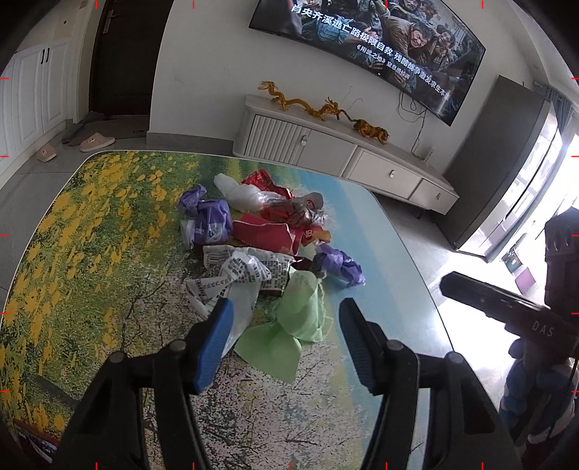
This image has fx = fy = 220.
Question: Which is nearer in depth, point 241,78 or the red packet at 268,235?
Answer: The red packet at 268,235 sits closer.

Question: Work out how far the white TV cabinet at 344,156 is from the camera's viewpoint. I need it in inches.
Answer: Its depth is about 45.4 in.

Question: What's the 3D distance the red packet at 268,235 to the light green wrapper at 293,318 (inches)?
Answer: My estimate is 3.8 in.

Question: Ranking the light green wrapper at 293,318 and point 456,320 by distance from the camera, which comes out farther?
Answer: The farther one is point 456,320.

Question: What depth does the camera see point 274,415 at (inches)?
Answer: The camera is 5.4 in from point 274,415.

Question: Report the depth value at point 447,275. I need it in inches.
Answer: It's about 5.5 in away.

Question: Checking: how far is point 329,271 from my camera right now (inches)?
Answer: Close to 9.3 in.

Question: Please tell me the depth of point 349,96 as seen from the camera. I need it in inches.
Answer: About 43.5 in from the camera.

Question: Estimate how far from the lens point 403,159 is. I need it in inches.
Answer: Maybe 48.5 in.

